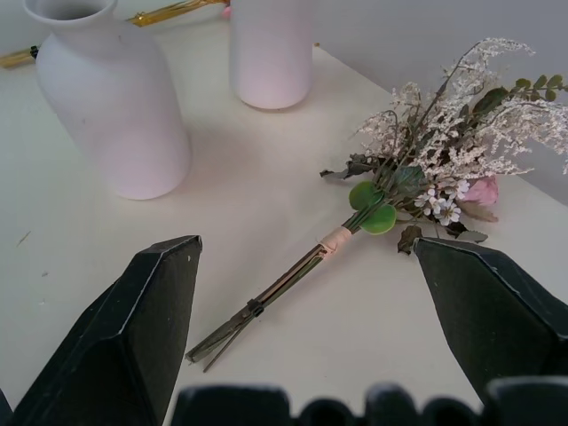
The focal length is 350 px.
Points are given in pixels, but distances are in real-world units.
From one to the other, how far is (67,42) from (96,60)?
15 millimetres

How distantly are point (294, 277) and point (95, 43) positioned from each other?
17.6 cm

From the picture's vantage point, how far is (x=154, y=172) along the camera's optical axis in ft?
0.839

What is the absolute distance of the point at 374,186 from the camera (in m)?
0.253

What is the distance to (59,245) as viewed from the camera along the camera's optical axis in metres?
0.252

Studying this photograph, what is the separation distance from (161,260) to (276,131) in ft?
0.890

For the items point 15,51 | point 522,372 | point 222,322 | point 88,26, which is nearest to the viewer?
point 522,372

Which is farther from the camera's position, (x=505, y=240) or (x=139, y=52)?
(x=505, y=240)

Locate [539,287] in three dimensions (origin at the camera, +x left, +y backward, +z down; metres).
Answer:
(-0.050, -0.066, 0.014)

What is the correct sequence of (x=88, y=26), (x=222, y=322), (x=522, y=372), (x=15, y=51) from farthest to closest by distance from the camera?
1. (x=15, y=51)
2. (x=222, y=322)
3. (x=88, y=26)
4. (x=522, y=372)

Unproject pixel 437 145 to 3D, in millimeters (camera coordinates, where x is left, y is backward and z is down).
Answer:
(-110, -243, -47)

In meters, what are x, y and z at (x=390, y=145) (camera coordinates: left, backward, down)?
(-0.082, -0.261, -0.050)

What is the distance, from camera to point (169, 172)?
10.49 inches

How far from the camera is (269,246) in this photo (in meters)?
0.266

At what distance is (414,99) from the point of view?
269mm

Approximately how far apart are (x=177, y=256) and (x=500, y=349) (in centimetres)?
7.1

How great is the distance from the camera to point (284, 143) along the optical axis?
1.065ft

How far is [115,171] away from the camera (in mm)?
247

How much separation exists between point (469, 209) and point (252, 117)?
0.673ft

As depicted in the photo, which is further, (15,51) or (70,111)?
(15,51)

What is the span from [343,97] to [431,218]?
166 millimetres

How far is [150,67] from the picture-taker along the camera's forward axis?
0.206 meters

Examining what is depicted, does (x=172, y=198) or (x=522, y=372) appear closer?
(x=522, y=372)
